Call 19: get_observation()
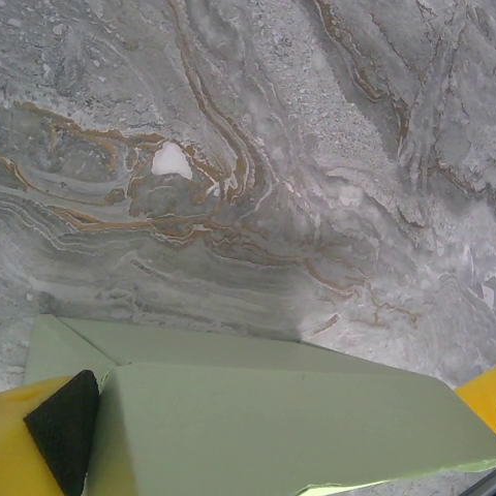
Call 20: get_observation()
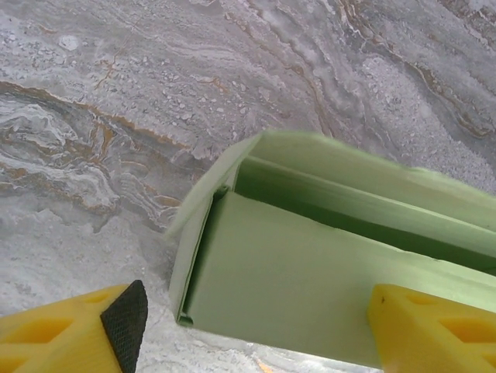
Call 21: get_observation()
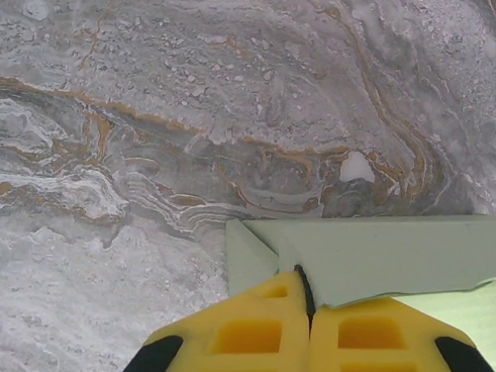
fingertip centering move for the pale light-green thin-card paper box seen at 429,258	right: 3 cm, then up: 1 cm
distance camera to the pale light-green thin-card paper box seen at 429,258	9 cm
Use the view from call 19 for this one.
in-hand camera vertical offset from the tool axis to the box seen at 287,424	down: 2 cm
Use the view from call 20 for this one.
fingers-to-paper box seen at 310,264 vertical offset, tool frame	up: 1 cm
